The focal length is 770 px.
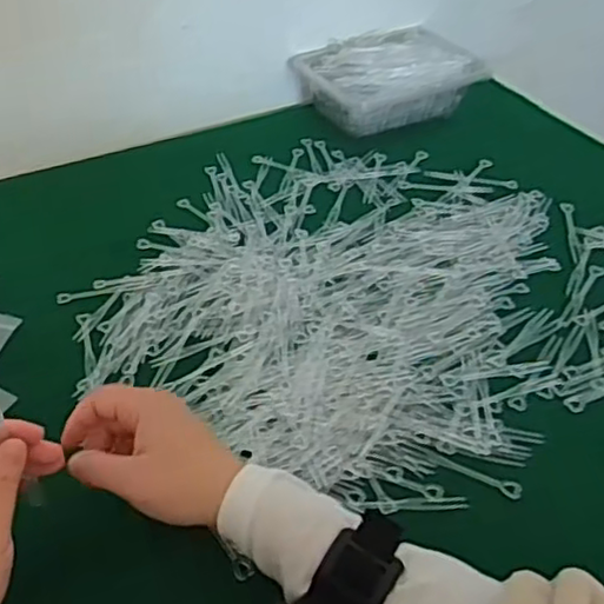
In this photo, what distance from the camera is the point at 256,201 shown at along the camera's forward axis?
725 millimetres

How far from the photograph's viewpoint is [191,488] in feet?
1.384

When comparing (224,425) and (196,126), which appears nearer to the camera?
(224,425)

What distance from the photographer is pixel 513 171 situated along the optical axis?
30.66 inches

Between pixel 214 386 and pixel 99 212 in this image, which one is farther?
pixel 99 212

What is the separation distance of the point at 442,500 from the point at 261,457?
114mm

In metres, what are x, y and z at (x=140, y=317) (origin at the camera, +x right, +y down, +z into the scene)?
(-0.130, 0.012, 0.601)

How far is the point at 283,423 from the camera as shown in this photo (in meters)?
0.527

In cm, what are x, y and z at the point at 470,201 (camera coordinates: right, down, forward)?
(15.0, -9.3, 74.1)

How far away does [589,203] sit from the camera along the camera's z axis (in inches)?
29.28

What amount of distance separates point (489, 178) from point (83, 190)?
1.281 feet

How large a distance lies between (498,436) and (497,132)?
378 mm

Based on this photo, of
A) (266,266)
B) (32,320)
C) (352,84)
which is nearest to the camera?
(32,320)

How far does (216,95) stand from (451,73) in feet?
0.789

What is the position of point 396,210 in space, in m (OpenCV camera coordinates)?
(0.082, -0.085, 0.726)

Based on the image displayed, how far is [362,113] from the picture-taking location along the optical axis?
77.9 centimetres

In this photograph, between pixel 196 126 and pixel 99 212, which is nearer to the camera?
pixel 99 212

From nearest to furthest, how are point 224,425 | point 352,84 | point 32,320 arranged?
point 224,425 < point 32,320 < point 352,84

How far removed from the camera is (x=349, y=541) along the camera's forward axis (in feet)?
1.325

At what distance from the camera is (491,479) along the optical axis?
1.702 ft

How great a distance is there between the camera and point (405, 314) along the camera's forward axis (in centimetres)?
62.1

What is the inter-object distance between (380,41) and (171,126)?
0.249m

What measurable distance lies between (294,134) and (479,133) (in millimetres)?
185
